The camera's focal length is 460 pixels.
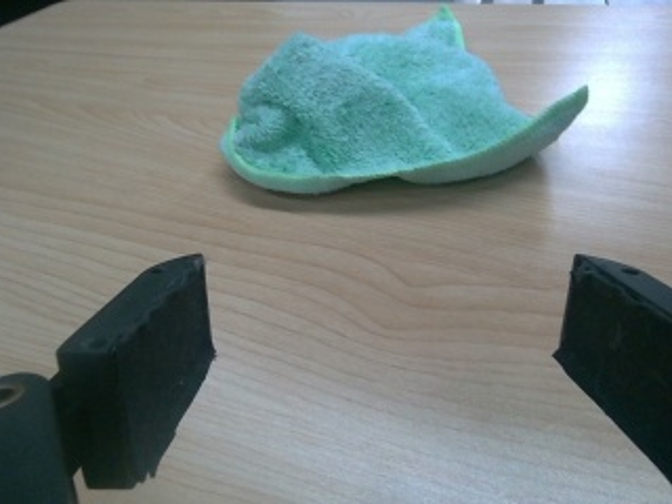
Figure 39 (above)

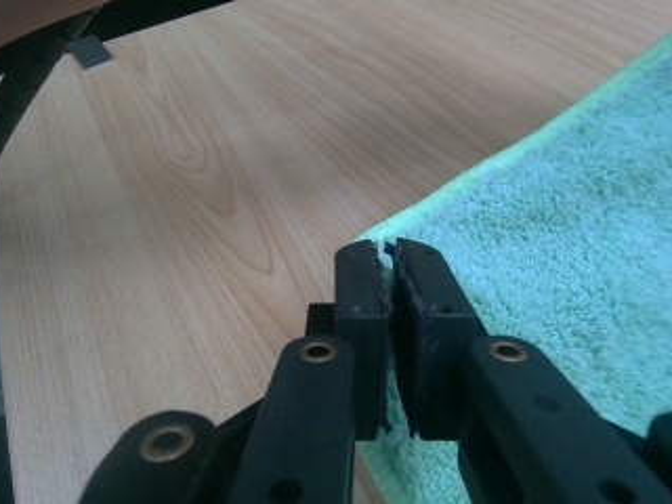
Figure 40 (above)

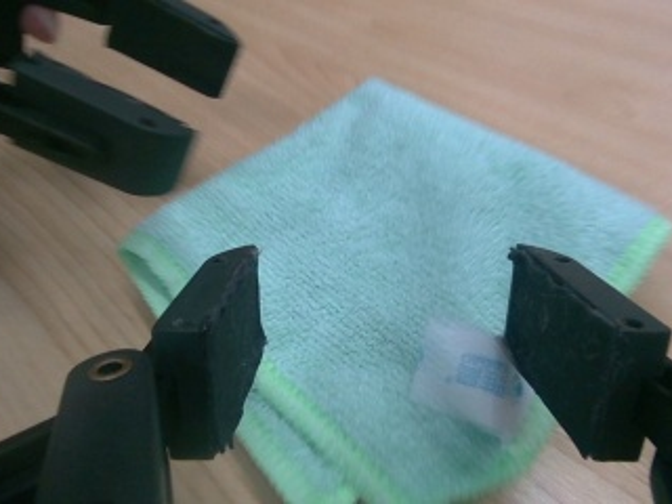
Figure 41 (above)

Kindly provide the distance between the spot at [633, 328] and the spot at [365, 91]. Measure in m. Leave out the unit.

0.148

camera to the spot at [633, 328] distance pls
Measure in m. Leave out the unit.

0.058

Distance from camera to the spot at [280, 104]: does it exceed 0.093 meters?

Yes.

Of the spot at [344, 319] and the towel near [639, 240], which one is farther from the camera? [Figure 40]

towel near [639, 240]

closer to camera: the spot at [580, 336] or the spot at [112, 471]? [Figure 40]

spot at [112, 471]

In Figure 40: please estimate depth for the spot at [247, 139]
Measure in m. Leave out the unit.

0.239

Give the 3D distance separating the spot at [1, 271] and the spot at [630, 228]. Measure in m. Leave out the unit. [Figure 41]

0.217

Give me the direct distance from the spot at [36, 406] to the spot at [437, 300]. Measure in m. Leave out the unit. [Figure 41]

0.125

